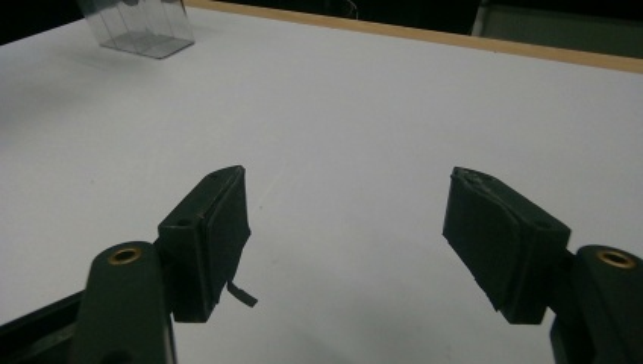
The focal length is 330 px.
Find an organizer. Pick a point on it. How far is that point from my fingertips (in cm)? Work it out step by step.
Where the fingertips would meet: at (346, 201), depth ≈ 11.2 cm
Organizer: at (137, 26), depth ≈ 37.0 cm
Ahead = object depth − fingertip depth = 37.0 − 11.2 = 25.8 cm
Right of the fingertips ≈ -21.6 cm
Down from the fingertips ≈ -18.2 cm
Total distance = √(ahead² + right² + down²) = √(25.8² + (-21.6)² + (-18.2)²) = 38.3 cm
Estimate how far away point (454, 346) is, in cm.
14.0
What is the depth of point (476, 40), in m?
0.425
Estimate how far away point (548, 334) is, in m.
0.139
